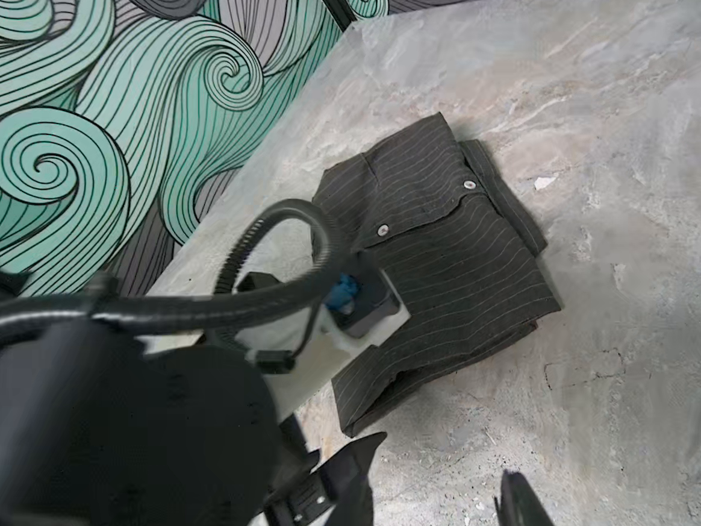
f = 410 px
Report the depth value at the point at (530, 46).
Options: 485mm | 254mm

485mm

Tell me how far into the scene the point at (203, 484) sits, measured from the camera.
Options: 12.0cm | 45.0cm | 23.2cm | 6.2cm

12.0cm

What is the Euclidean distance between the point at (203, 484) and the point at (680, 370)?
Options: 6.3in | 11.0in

11.0in

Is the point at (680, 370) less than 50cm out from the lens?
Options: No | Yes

Yes

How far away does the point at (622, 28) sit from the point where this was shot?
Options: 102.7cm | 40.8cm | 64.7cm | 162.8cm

40.8cm

